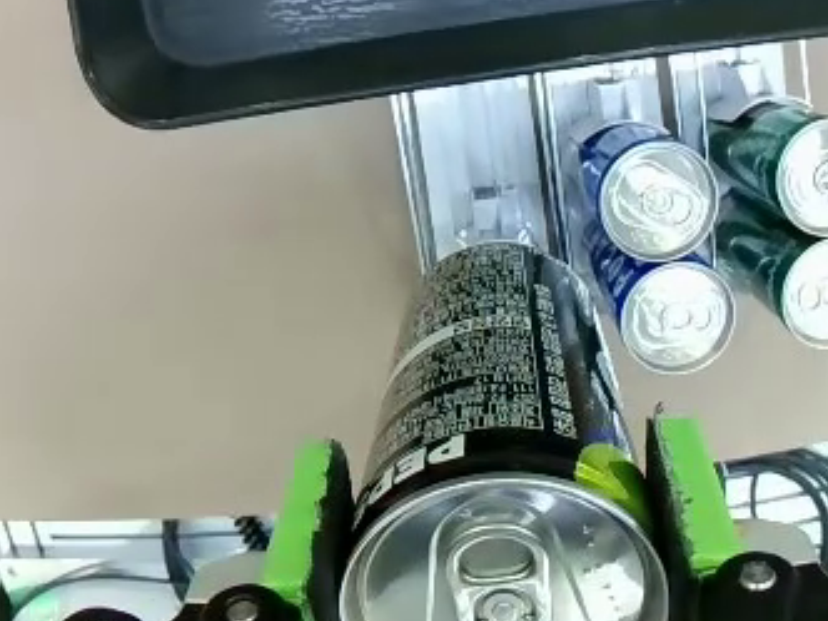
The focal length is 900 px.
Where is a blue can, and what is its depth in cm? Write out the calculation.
Position in the image: (674, 310)
Opposite edges: (633, 355), (664, 263)
Size in pixels = √((664 − 633)² + (355 − 263)²) = 97 px
Real size ≈ 4.3 cm
Distance from the camera = focal length × real size / size in pixels = 900 × 4.3 / 97 = 39.9 cm
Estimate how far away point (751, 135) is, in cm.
41.4
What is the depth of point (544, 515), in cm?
11.8
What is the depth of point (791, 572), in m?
0.096
